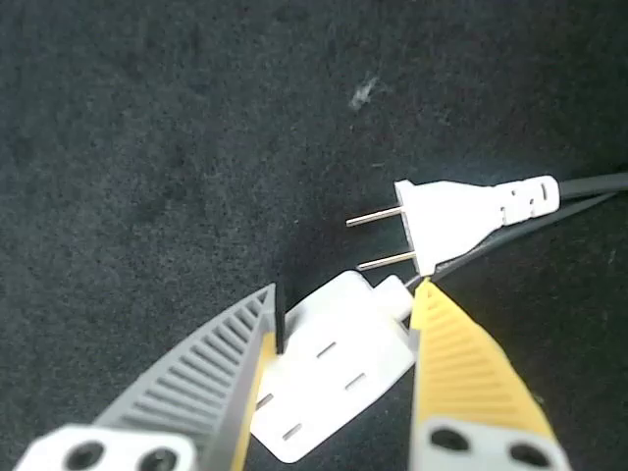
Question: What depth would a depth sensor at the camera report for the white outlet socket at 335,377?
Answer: 11.9 cm

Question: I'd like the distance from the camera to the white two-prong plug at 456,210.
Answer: 11.1 cm

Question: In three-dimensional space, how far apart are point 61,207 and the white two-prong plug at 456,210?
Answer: 10.9 cm

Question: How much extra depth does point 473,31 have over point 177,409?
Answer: 2.9 cm

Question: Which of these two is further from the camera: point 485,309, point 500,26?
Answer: point 485,309

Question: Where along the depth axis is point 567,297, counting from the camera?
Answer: 12.8 cm

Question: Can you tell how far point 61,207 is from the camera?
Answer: 12.8 cm

